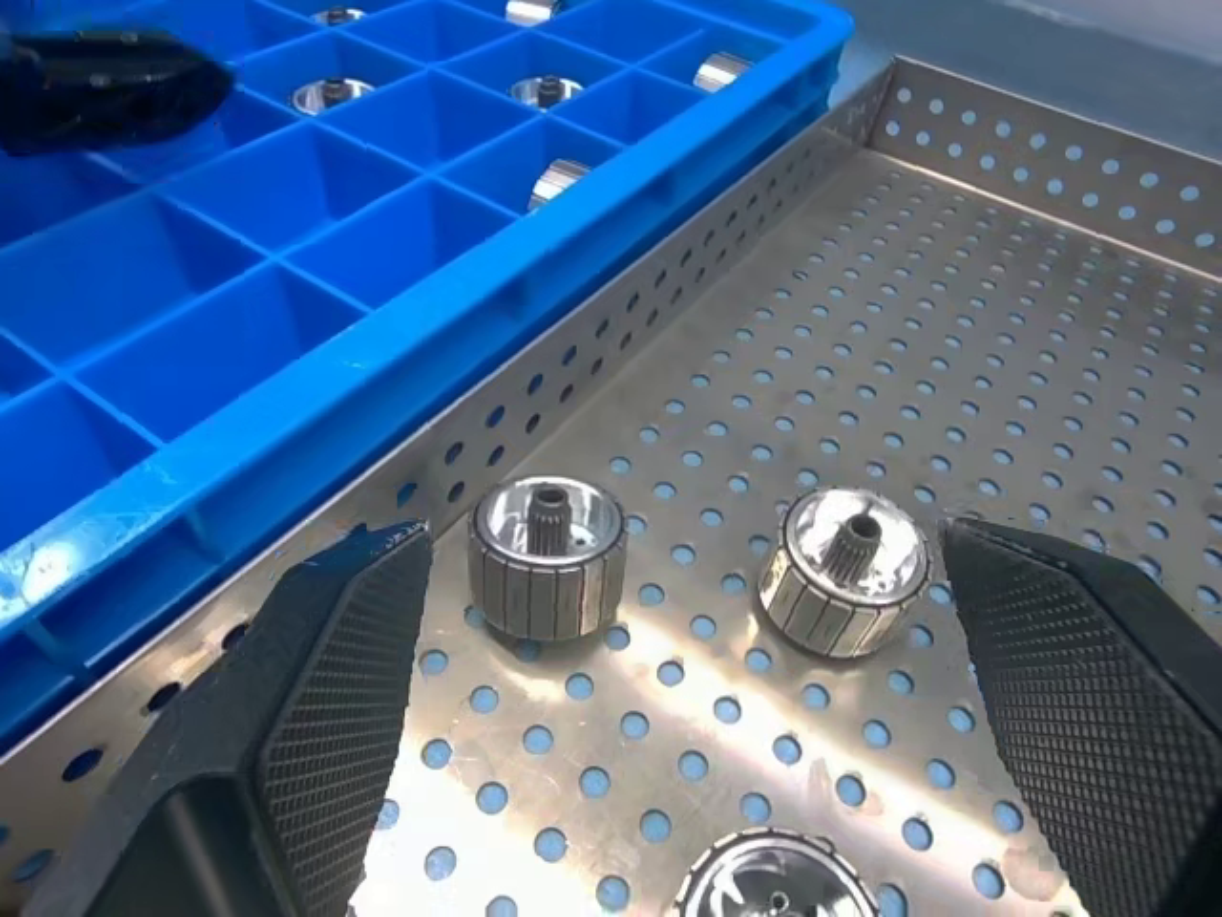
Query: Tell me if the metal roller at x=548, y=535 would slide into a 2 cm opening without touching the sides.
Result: No
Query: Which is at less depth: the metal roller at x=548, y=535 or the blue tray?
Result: metal roller
